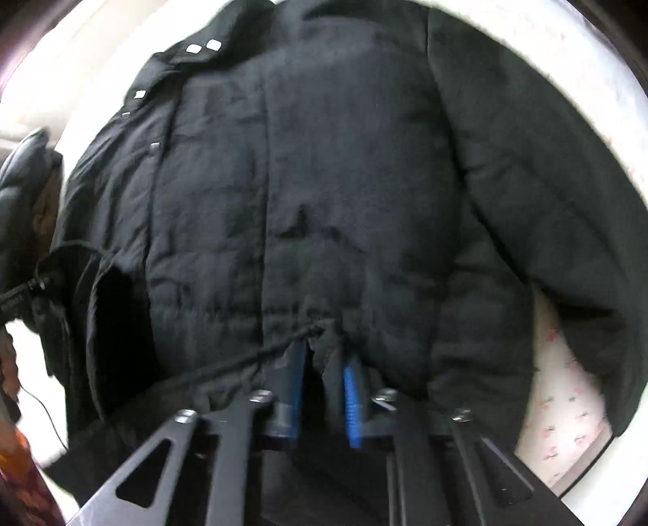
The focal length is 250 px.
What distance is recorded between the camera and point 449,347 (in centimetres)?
11.4

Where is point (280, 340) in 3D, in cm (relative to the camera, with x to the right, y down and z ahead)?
(-2.5, 3.3, 13.9)

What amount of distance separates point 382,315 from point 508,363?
77 millimetres

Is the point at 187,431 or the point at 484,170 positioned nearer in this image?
the point at 187,431

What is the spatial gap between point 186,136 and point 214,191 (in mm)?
83

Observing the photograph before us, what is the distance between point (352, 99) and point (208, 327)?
179mm

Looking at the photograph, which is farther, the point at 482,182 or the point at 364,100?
the point at 364,100

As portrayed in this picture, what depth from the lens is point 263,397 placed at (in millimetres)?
80

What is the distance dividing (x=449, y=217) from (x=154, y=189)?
23.0 cm

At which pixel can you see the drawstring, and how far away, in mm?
[259,356], 141 mm

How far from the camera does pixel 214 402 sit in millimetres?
141

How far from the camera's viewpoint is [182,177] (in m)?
0.166

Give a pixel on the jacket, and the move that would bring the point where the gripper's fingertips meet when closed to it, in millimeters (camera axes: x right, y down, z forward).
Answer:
(324,182), offset (-1, -95, 8)

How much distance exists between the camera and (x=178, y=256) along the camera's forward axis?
0.158m

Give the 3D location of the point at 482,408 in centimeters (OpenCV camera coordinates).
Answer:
(8.6, 6.9, 10.3)

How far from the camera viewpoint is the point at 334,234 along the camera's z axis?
0.135 metres

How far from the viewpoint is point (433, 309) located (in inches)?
4.60

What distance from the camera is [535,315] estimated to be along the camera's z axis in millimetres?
101

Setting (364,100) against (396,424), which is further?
(364,100)
